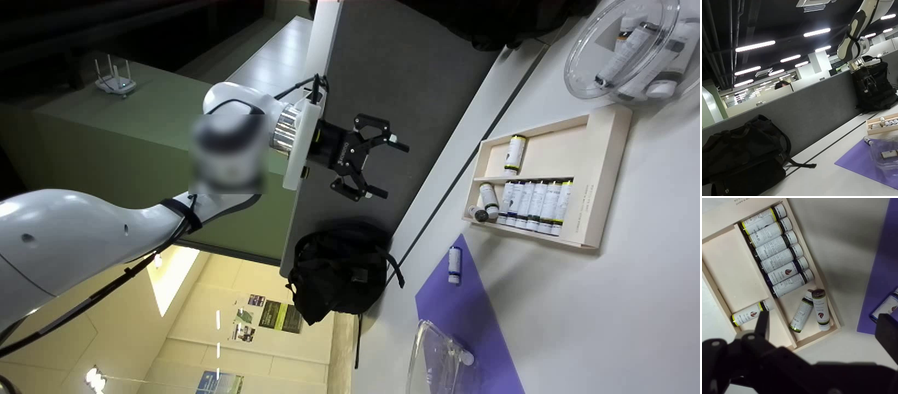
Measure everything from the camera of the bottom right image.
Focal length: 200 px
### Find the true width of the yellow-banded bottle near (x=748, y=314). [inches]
Looks like 0.9 inches.

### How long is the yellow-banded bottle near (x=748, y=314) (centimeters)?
It's 7.4 centimeters long.

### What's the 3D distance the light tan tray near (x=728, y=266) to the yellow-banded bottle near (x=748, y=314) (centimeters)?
Close to 9.5 centimeters.

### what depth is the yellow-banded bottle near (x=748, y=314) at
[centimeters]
That's 35.5 centimeters.

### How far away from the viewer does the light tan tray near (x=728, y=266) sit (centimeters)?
About 36.0 centimeters.

